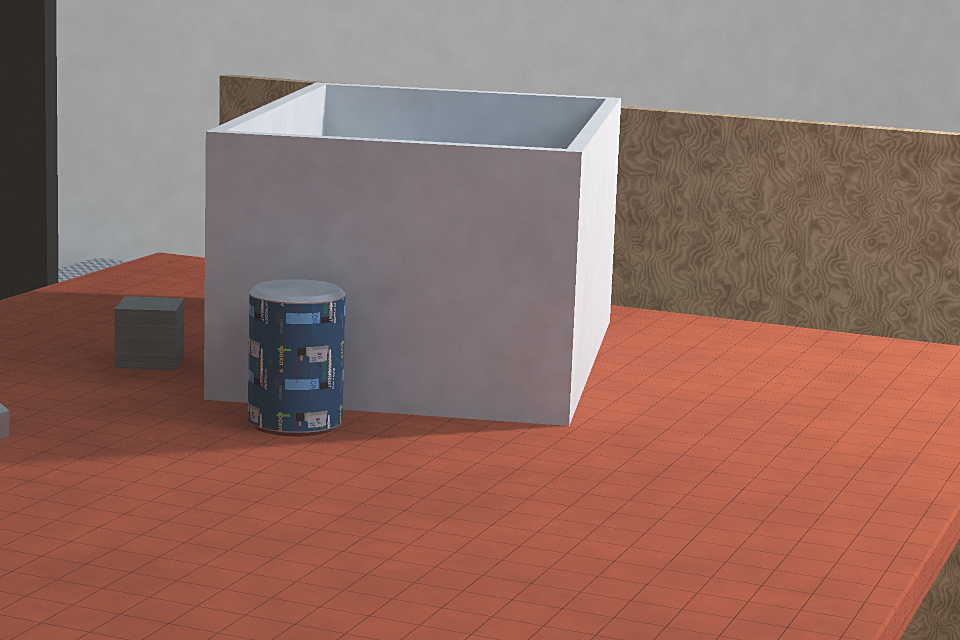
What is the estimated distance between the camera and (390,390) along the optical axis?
167.0 centimetres

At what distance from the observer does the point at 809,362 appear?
1.900 meters

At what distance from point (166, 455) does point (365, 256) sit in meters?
0.237

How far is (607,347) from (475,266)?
1.060 ft

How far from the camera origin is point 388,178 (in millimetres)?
1634

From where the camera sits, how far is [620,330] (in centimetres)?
200.3

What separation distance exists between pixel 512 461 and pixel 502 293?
0.155 metres

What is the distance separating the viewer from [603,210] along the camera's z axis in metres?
1.866

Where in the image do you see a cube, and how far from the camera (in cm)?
[149, 333], 178.0 cm

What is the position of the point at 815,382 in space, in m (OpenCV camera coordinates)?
(0.295, 0.055, 1.826)

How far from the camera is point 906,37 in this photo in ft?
19.512

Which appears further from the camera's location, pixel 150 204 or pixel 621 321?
pixel 150 204

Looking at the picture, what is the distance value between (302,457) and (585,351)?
32.6 centimetres

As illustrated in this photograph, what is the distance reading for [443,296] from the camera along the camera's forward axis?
1.647 metres

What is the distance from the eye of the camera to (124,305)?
1.789 meters

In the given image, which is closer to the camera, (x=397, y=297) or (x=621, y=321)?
(x=397, y=297)

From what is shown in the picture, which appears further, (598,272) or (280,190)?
(598,272)

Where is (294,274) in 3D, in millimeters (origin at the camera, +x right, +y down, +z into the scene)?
(-149, -36, 1661)
